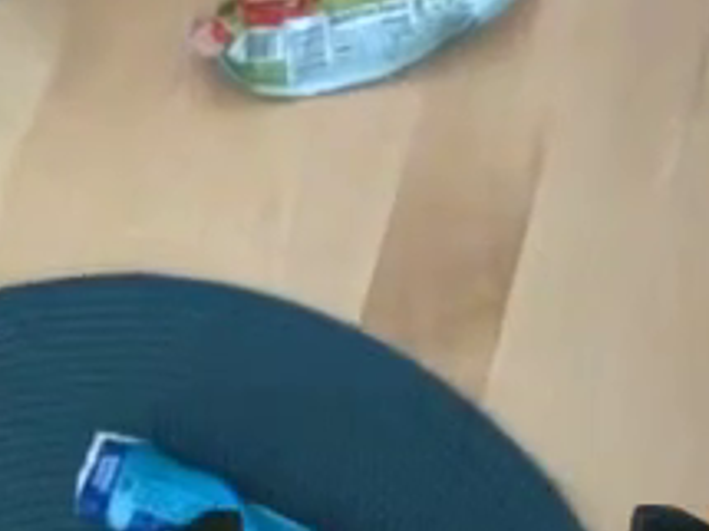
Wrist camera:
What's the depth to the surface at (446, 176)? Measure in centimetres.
about 39.1 cm
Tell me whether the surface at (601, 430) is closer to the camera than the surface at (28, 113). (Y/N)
Y
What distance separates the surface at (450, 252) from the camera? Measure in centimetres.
about 38.1 cm
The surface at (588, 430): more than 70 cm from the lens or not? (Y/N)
N
